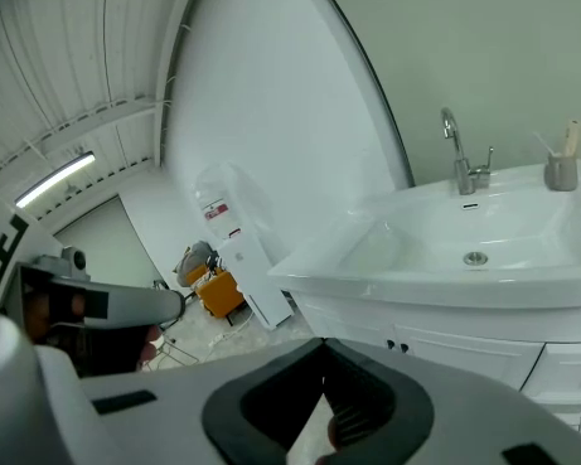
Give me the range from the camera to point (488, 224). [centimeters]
35.7cm.
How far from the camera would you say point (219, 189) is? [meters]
1.506m.
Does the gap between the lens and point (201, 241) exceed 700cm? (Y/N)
N.
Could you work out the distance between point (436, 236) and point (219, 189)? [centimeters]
148.1cm.
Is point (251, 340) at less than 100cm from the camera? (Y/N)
N.
